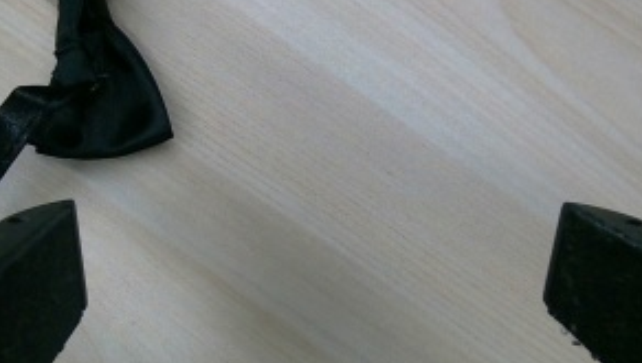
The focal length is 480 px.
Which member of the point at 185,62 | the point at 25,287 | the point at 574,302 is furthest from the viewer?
the point at 185,62

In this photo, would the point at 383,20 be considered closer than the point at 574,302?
No

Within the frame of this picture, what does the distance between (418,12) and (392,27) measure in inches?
0.46

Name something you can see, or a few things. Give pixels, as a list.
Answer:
- bow tie (82, 89)

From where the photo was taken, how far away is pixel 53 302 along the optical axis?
7.4 centimetres

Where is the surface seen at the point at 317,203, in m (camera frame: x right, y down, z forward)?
(-0.002, 0.008, 0.170)

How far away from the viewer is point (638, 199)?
0.188 meters

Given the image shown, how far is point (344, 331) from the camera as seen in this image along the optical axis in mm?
167

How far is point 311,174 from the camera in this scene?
170 millimetres

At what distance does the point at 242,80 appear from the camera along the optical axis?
0.169m

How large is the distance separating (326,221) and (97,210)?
0.079 m

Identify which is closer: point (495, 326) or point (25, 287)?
point (25, 287)

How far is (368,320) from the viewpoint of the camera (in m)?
0.169

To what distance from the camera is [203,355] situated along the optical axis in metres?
0.159

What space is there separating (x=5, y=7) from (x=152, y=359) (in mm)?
133

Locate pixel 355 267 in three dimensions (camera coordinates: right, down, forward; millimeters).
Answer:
(11, 30, 170)

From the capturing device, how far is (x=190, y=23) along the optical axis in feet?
0.551

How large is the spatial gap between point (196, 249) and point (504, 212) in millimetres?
111
